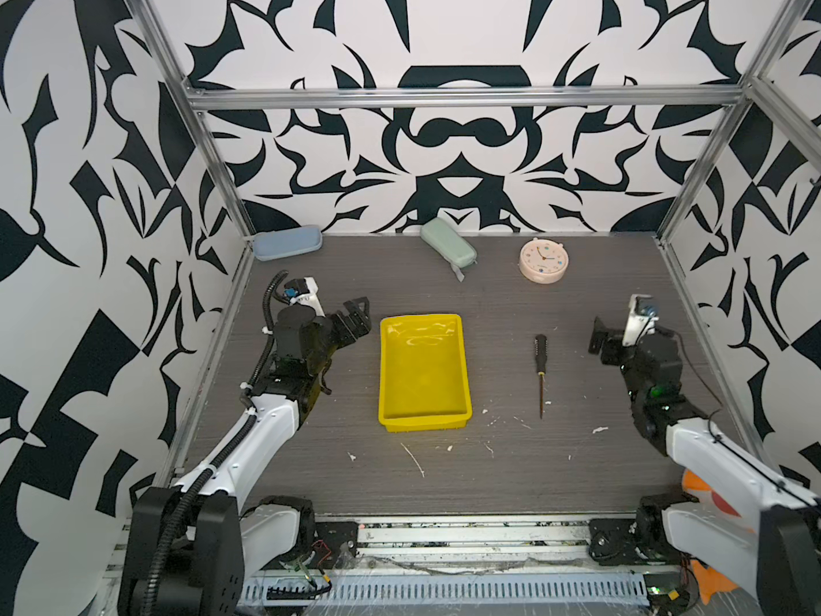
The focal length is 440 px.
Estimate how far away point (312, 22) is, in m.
0.85
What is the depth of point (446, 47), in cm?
89.4
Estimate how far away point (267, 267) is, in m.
1.21
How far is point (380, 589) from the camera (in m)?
0.71
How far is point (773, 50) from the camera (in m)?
0.86
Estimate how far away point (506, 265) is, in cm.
116.8
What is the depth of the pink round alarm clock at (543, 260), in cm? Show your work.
Physical size ≈ 13.8 cm
Opposite edges: (517, 260), (569, 260)
Size in pixels = 569 - 517 = 52 px
Depth = focal length * physical size / size in pixels = 440 * 13.8 / 52 = 116.8 cm
